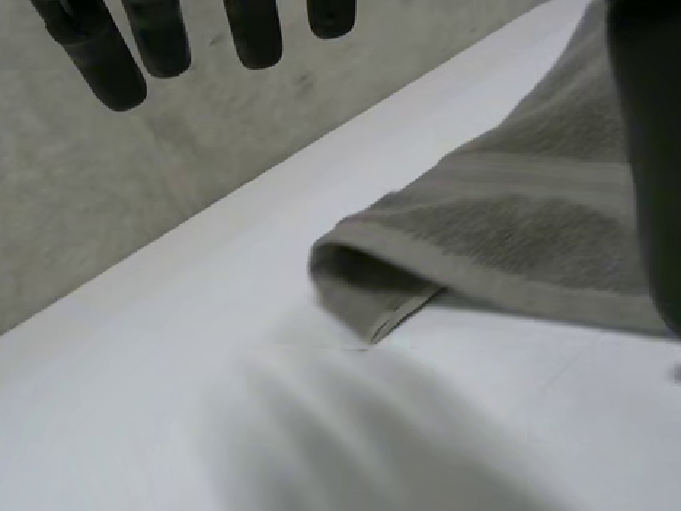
**Give a pixel on the towel, and its distance along the optical axis in cm.**
(x=515, y=226), 29.0 cm

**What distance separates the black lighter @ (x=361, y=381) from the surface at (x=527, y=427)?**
not in frame

